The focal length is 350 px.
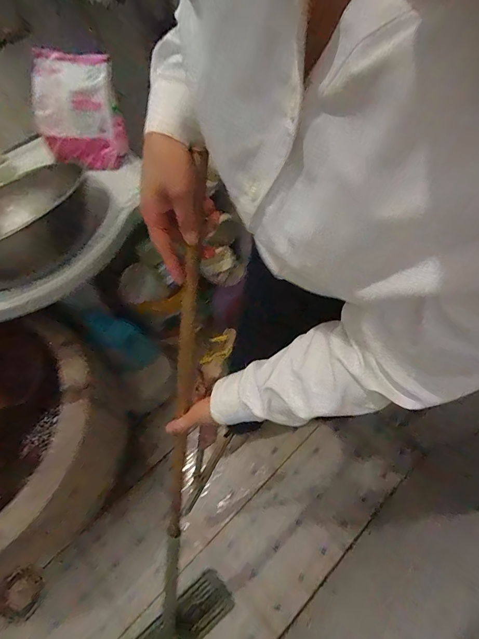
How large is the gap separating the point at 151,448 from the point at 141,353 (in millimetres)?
333

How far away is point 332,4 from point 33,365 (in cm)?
98.9

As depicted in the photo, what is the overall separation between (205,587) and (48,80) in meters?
1.299

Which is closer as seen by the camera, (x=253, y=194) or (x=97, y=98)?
(x=253, y=194)

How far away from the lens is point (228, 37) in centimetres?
20.5

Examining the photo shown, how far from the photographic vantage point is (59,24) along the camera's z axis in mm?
644

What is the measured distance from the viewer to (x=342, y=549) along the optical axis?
3.370ft

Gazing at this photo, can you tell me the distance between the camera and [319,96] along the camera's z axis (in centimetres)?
19.5

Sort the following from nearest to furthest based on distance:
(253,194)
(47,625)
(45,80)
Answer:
(253,194), (45,80), (47,625)

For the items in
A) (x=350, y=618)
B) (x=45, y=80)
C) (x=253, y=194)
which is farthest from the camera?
(x=350, y=618)

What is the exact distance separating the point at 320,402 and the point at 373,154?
0.254 metres

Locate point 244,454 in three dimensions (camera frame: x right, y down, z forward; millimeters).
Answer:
(17, 456, 1178)

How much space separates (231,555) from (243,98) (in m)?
1.155

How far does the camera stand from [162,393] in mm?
1193

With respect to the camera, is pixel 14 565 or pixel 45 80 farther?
pixel 14 565

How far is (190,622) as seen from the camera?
37.24 inches

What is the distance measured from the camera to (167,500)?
1129mm

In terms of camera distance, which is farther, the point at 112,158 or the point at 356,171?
the point at 112,158

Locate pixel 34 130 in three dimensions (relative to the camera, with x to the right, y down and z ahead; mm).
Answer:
(-489, -452, 830)

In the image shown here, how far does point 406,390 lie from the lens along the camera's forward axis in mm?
317

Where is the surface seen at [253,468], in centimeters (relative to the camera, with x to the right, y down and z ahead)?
(4.7, 49.4, 115.4)

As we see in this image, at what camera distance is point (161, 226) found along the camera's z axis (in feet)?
1.217

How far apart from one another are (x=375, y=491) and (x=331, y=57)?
3.916 feet
